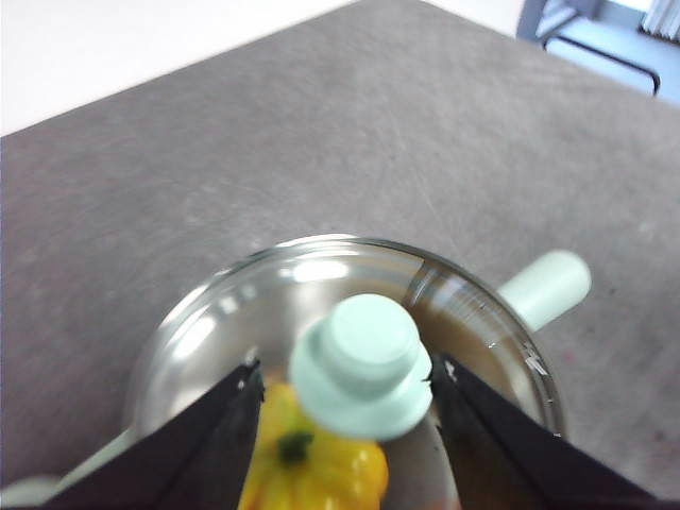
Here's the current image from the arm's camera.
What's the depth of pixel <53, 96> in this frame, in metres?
0.499 metres

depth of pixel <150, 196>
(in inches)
17.4 inches

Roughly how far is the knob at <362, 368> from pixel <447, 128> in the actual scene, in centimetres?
46.9 centimetres

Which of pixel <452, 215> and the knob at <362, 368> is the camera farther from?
pixel <452, 215>

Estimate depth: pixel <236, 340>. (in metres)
0.207 metres

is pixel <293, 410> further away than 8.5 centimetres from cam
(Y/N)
Y

